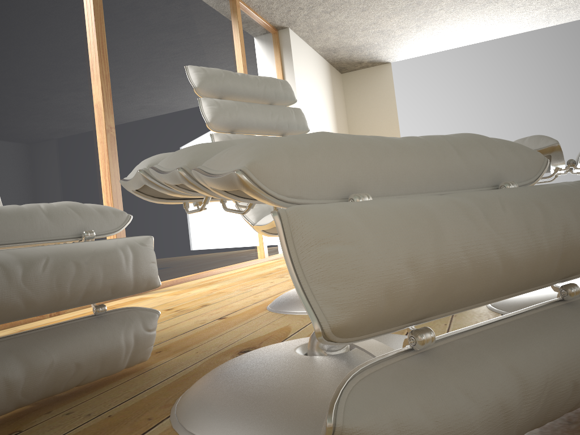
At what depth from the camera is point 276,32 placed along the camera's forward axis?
551 cm

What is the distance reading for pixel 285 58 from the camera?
18.1 ft

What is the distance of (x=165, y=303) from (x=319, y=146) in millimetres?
1914

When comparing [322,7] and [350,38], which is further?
[350,38]

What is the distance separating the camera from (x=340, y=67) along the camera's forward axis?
7117 millimetres

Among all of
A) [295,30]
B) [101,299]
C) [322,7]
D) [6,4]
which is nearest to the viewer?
[101,299]

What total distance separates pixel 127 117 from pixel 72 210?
6.71ft

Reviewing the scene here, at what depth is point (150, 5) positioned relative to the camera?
11.0 ft

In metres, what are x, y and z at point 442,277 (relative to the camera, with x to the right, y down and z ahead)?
(0.14, 0.07, 0.46)

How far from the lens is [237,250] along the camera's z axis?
4.07m

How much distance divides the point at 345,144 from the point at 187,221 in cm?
296

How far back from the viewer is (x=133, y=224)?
9.62 feet

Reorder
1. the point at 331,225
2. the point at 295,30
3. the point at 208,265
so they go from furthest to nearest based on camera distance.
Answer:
the point at 295,30 → the point at 208,265 → the point at 331,225

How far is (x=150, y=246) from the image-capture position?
1132mm

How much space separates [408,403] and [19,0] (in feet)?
8.63

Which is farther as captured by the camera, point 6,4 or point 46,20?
point 46,20

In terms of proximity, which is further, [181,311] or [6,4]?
[6,4]

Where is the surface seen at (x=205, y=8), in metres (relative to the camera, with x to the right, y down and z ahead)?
(-0.69, -1.58, 4.09)

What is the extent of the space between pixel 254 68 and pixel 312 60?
5.03 feet

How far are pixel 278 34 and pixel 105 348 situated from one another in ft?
16.4

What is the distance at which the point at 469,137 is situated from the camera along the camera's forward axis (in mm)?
741

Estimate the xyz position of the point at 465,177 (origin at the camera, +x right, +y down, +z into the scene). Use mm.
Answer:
(242, -34, 693)

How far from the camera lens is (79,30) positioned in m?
2.72
